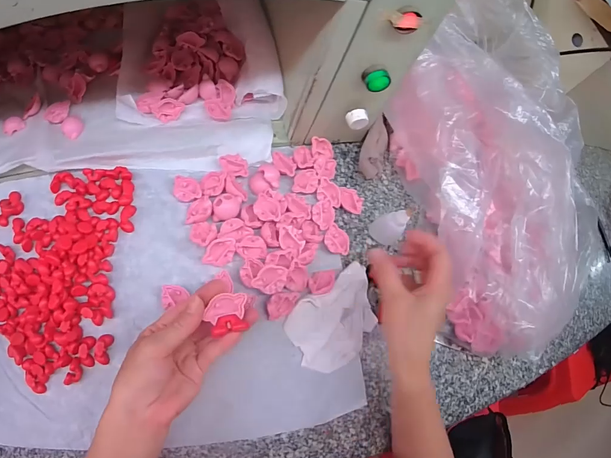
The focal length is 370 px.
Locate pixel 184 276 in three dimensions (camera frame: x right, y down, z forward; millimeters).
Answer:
(-124, 49, 363)

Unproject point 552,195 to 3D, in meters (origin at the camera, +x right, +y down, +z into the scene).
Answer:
(0.304, -0.040, 0.375)

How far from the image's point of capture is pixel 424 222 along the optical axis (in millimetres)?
484

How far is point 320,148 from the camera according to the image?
0.456 m

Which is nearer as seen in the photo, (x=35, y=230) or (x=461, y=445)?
(x=35, y=230)

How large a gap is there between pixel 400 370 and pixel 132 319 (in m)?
0.264

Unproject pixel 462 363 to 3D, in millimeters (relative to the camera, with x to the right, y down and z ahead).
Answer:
(211, 170, 429)

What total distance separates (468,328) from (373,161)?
24.3 centimetres

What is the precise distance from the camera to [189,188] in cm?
39.1

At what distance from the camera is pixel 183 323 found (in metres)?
0.268

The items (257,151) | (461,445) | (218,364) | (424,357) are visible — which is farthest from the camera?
(461,445)

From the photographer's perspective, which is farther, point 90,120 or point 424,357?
point 90,120

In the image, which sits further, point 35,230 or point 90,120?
point 90,120

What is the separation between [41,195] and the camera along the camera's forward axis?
34.1cm

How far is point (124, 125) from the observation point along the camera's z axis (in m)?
0.382

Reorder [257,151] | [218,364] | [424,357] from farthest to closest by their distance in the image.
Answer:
[257,151] → [218,364] → [424,357]

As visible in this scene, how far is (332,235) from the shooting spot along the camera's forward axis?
419 mm

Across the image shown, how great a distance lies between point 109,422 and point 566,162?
0.525 m

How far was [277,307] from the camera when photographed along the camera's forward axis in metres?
0.375

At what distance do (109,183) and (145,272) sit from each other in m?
0.111

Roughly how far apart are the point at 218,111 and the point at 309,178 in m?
0.137

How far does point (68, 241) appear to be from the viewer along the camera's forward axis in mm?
316

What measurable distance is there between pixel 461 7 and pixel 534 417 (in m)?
0.984
